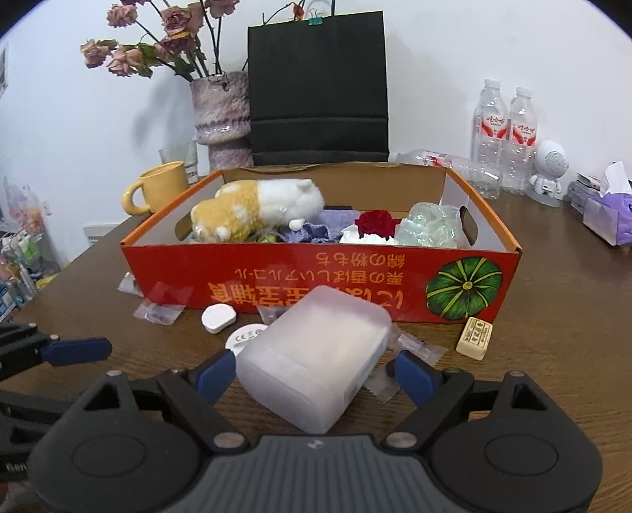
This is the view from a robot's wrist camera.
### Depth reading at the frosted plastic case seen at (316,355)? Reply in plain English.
Roughly 15.4 cm.

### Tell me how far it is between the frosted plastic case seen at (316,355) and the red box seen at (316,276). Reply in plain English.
~7.0 cm

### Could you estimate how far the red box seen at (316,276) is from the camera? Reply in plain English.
Maybe 20.8 cm.

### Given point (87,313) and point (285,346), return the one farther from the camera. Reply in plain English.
Probably point (87,313).

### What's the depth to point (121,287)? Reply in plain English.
Roughly 28.6 cm from the viewpoint.

